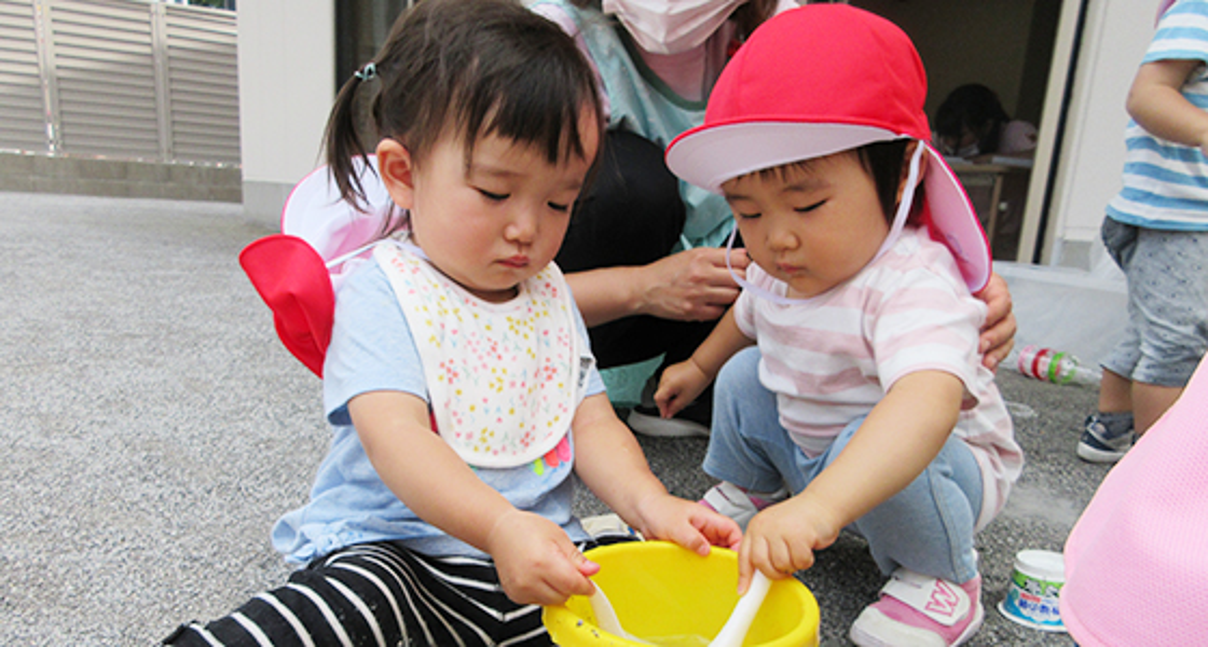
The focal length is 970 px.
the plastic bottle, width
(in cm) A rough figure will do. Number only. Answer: 6
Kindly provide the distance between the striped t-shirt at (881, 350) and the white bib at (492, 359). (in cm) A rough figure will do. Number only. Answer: 32
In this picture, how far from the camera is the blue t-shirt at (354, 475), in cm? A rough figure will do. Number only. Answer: 79
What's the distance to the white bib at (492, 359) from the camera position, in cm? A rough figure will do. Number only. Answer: 81
